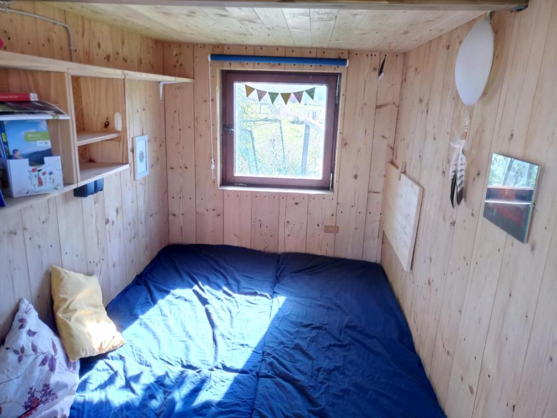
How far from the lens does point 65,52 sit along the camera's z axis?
186 centimetres

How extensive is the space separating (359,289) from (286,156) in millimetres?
1257

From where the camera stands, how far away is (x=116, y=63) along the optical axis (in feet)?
7.72

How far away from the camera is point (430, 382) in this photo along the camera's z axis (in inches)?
75.0

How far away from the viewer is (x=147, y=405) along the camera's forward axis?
5.53 feet

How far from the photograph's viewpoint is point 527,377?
112cm

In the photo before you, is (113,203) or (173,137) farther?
(173,137)

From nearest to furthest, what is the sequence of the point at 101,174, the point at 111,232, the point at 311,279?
1. the point at 101,174
2. the point at 111,232
3. the point at 311,279

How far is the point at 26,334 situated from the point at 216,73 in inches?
88.1

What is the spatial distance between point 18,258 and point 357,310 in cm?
187

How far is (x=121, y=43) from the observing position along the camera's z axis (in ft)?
7.88

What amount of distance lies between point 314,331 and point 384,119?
1698 mm

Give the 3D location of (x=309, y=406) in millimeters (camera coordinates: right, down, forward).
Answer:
(141, 889, 1750)

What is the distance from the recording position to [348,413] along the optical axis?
1706 mm

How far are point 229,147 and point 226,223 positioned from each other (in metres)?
0.64

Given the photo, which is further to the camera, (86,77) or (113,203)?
(113,203)

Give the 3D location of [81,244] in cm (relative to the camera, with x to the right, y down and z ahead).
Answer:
(-107, 19, 210)

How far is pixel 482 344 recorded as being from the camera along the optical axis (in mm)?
1421

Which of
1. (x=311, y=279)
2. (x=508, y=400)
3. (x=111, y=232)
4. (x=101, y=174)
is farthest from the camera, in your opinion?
(x=311, y=279)

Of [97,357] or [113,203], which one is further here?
[113,203]

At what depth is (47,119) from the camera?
1.42 meters

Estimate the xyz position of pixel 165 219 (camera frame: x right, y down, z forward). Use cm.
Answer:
(-96, 9, 331)

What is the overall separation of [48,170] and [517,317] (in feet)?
5.44
